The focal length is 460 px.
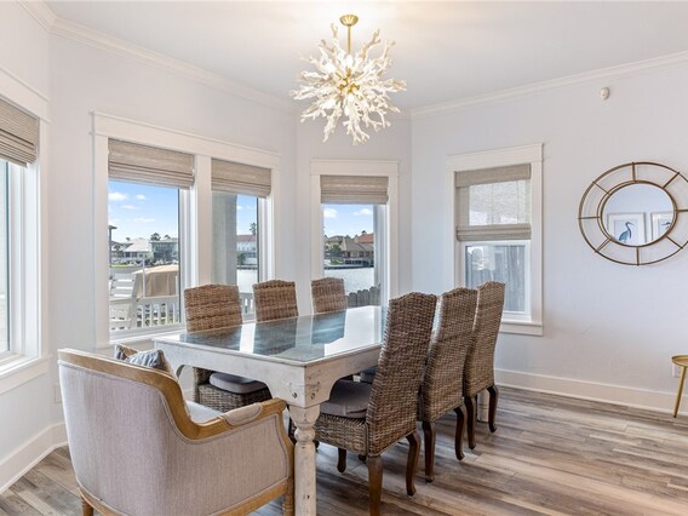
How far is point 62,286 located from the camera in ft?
10.1

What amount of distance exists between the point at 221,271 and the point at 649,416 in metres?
3.80

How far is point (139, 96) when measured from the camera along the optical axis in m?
3.57

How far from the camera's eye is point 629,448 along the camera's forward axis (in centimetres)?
314

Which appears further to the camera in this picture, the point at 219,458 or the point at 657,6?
the point at 657,6

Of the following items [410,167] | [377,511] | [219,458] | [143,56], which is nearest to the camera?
[219,458]

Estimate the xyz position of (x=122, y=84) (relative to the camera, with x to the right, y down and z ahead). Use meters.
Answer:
(-1.67, -1.32, 3.47)

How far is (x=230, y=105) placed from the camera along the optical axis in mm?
4305

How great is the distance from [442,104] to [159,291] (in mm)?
3411

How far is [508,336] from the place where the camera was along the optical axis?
15.3ft

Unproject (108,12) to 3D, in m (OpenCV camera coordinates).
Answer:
(-1.54, -1.60, 2.99)

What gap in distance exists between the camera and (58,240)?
3064mm

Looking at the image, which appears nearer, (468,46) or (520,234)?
(468,46)

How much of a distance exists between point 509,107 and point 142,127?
3.42 meters

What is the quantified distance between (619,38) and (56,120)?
4.08 m

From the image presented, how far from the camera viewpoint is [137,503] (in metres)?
1.59

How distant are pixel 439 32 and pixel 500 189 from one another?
1.92 meters

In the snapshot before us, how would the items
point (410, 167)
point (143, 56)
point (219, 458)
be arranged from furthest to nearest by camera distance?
1. point (410, 167)
2. point (143, 56)
3. point (219, 458)

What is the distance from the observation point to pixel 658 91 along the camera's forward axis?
13.0 feet

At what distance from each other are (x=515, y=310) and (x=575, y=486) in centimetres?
228

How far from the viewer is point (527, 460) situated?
2928mm

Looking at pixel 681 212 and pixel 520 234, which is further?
pixel 520 234

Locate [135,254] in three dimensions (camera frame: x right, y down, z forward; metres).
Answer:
(-1.69, -0.02, 3.70)
